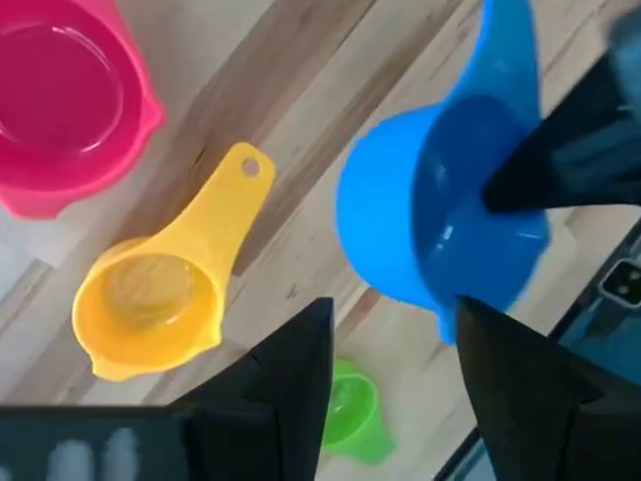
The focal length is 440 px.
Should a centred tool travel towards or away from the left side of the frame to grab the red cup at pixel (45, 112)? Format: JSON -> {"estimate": "towards"}
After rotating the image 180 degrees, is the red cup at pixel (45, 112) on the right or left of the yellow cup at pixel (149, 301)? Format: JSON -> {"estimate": "right"}
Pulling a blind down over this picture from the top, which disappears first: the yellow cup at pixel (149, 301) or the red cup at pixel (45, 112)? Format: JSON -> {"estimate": "the red cup"}
